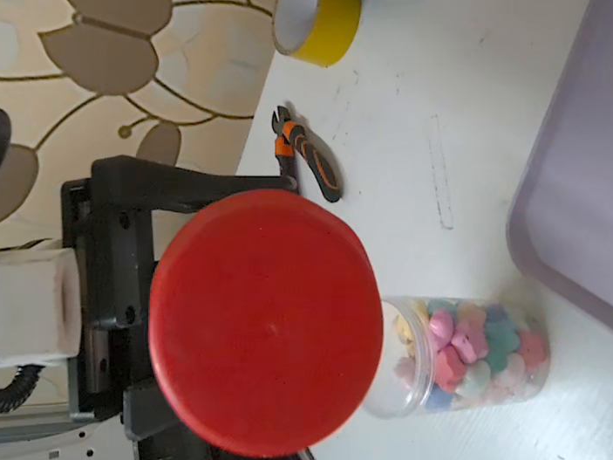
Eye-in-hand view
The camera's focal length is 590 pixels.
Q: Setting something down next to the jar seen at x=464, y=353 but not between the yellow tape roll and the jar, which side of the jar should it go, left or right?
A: right
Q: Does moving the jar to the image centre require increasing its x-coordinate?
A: no
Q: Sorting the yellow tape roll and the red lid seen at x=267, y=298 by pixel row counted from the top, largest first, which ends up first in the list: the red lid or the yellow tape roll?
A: the red lid
